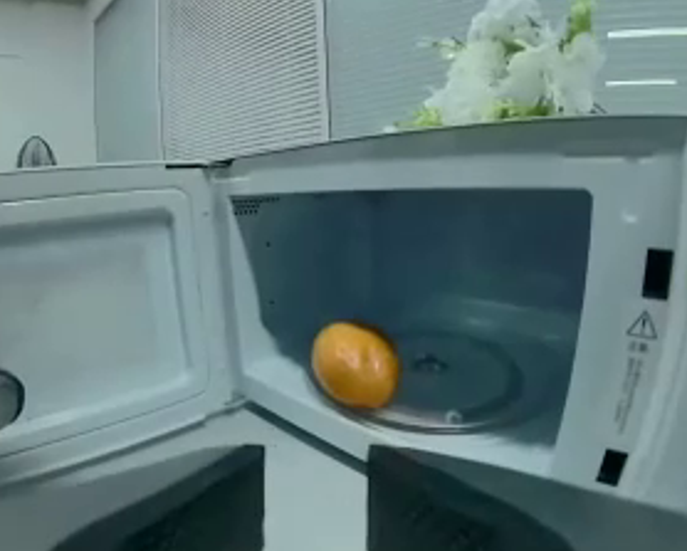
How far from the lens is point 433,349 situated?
1.324ft

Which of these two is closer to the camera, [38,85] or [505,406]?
[505,406]

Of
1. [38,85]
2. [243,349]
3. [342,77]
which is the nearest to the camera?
[243,349]

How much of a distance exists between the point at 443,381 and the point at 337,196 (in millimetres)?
246

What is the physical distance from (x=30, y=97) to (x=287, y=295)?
291.0 centimetres

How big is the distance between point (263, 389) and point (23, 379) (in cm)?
20.9

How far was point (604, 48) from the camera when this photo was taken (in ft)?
2.02

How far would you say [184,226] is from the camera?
301 millimetres

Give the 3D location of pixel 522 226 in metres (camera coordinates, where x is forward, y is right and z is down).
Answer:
(0.433, 0.219, -0.059)

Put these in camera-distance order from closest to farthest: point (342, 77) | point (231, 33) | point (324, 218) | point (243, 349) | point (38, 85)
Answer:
point (243, 349)
point (324, 218)
point (342, 77)
point (231, 33)
point (38, 85)

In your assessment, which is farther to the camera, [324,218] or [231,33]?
[231,33]

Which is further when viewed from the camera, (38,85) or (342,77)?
(38,85)

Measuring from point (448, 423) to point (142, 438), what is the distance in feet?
0.87

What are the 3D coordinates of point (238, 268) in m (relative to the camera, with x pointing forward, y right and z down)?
(0.340, -0.098, -0.007)

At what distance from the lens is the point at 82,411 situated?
26.0cm

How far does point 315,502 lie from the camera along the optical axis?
25.3 centimetres

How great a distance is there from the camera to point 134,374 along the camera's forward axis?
29.5cm

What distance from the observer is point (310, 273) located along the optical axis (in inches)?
17.12

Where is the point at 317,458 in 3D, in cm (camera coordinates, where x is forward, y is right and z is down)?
(30.4, -2.1, 15.8)

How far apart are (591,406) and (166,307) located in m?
0.32

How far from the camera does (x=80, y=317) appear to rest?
25.8 centimetres

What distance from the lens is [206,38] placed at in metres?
1.34

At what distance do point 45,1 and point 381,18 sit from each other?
111.12 inches
